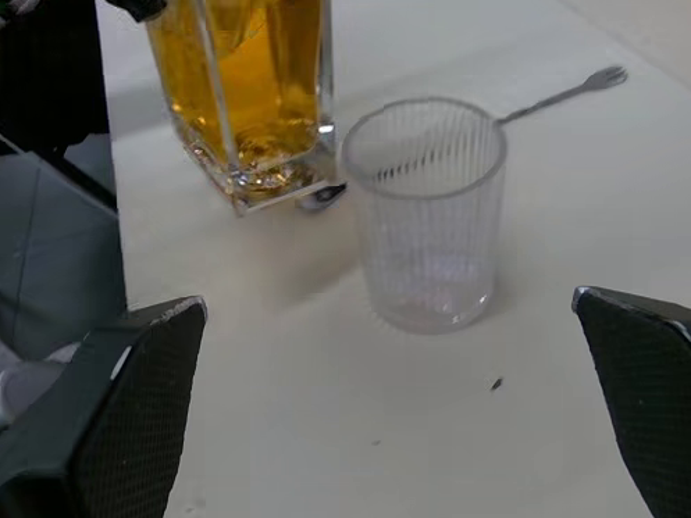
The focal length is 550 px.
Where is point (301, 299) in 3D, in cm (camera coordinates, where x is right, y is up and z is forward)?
(-2.4, -2.2, 29.6)

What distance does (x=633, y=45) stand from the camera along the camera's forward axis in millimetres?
420

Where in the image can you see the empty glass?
(430, 213)

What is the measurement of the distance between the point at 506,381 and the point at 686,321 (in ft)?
0.604

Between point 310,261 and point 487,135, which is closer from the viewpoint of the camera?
point 487,135

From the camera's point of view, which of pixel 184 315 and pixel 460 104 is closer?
pixel 184 315

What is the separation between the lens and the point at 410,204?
212 mm

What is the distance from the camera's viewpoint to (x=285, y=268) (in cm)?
31.2

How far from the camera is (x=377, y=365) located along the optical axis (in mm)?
265

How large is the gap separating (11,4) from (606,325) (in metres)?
0.386

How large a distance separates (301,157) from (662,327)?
0.185m

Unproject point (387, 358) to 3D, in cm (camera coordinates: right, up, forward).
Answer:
(2.0, -4.9, 26.7)

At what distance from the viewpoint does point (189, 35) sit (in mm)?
203

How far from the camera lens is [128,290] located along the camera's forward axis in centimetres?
31.4

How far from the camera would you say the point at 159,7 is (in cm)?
20.6

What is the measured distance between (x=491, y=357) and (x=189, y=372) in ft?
0.636

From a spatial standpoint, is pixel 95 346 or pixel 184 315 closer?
pixel 95 346

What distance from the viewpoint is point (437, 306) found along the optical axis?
0.837 feet

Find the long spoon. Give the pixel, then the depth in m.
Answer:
(606, 78), 0.393 m
